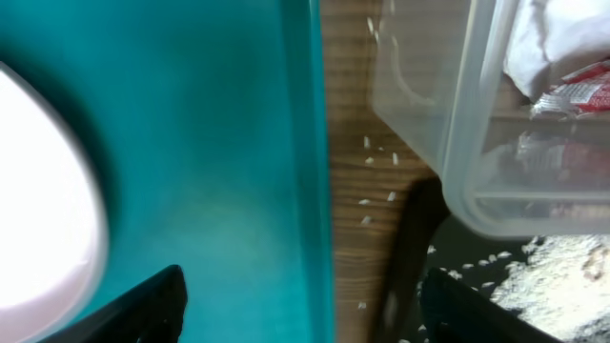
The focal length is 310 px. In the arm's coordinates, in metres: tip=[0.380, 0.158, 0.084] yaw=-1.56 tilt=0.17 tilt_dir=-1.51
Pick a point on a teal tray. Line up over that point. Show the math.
Teal tray: pixel (181, 82)
Spot straight below the gripper: (277, 168)
Gap right in the picture ≈ -0.045 m
Gap up in the picture ≈ 0.048 m
Picture right, in the arm's axes = (cos(yaw), sin(yaw)) = (cos(-1.56), sin(-1.56)) = (0.011, -1.000)
Picture up, in the arm's axes = (-sin(yaw), cos(yaw)) = (1.000, 0.011)
Move = gap right × picture right + gap up × picture up = -0.045 × (0.011, -1.000) + 0.048 × (1.000, 0.011) = (0.048, 0.046) m
Goal = tip + move = (0.380, 0.158) + (0.048, 0.046) = (0.428, 0.204) m
Distance to move = √(0.048² + 0.046²) = 0.066 m
Lined up already (within 0.02 m)? 0.066 ≥ 0.02, so no
